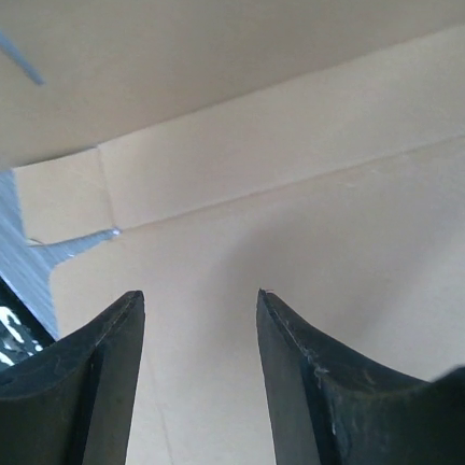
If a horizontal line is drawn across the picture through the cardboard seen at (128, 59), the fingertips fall below it.
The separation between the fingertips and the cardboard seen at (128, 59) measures 137 millimetres.
